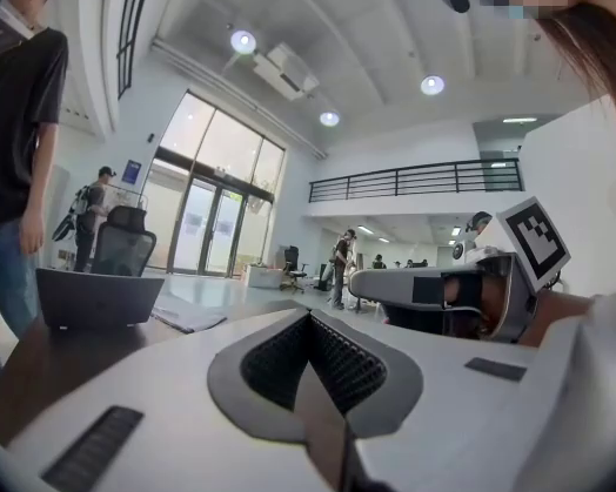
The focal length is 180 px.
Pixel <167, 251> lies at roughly 3.3 metres from the camera.
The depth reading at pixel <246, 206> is 4.6 metres.
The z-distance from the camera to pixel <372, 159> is 4.6 metres.
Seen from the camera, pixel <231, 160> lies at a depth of 4.1 metres.
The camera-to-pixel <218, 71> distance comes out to 2.8 metres.
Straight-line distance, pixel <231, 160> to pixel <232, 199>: 1.0 metres.
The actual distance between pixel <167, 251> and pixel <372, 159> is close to 5.8 metres.
